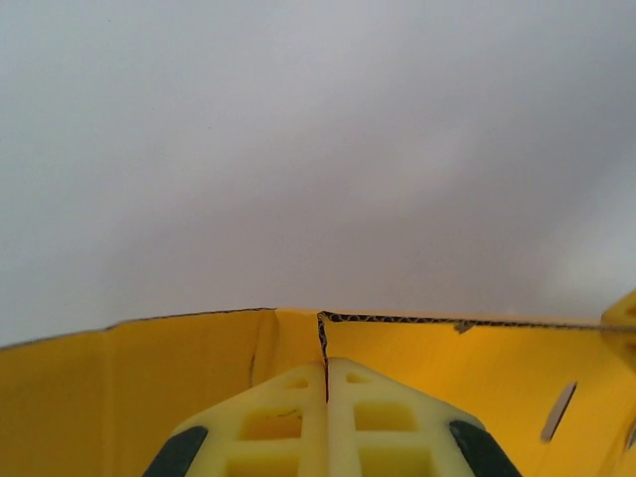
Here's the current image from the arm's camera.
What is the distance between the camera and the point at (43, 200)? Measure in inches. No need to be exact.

about 10 in

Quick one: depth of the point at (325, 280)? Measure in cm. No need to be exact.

about 24 cm

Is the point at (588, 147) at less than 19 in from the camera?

yep

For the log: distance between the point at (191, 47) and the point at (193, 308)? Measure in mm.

about 195 mm

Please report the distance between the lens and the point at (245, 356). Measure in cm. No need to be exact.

about 22 cm

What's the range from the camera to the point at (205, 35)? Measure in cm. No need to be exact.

about 29 cm

